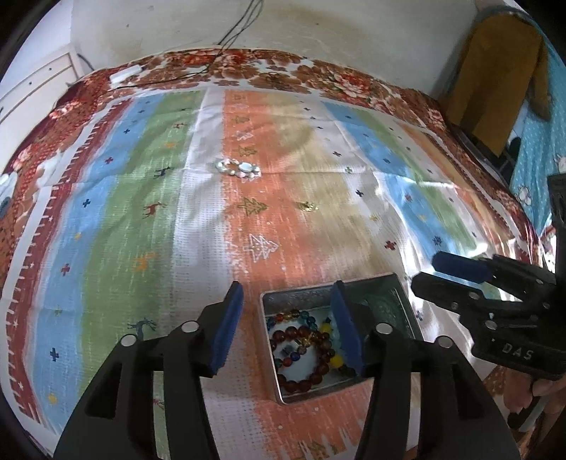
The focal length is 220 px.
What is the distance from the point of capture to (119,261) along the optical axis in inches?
7.79

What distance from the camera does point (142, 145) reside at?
32.6 cm

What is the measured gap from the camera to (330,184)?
359 mm

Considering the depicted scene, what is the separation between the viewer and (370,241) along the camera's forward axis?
0.998ft

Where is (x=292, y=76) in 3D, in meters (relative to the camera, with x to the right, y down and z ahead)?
(0.020, -0.614, 0.691)

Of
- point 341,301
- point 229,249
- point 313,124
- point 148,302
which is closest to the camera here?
point 341,301

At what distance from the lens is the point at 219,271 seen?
227 mm

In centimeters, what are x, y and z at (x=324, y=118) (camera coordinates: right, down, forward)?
(10.4, -31.7, 53.0)

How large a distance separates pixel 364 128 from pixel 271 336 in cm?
60.0

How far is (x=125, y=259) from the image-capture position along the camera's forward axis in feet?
0.66

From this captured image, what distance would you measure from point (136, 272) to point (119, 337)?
0.08 metres

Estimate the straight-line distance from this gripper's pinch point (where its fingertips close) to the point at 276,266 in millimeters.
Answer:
120

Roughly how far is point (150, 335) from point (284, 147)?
1.240 ft

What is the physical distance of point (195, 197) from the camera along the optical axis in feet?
0.93

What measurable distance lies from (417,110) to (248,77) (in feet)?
2.83

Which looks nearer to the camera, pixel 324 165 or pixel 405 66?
pixel 324 165

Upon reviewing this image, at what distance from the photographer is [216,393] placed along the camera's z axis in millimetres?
150

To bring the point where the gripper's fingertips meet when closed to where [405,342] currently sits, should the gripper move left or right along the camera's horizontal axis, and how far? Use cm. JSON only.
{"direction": "right", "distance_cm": 4.5}

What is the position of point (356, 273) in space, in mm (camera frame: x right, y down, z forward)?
(90, 51, 268)

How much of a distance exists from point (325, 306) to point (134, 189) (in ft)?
1.02

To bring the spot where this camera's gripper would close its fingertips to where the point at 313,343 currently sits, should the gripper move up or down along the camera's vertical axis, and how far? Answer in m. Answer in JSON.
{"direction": "down", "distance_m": 0.075}

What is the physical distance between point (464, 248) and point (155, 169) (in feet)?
2.00

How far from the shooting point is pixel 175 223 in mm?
249

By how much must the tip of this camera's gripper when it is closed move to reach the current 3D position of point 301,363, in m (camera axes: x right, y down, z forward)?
(0.014, 0.091, 0.053)

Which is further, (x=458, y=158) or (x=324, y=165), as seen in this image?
(x=458, y=158)

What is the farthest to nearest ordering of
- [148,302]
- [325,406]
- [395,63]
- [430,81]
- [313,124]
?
[430,81], [395,63], [313,124], [148,302], [325,406]

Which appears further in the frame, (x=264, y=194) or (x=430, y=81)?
(x=430, y=81)
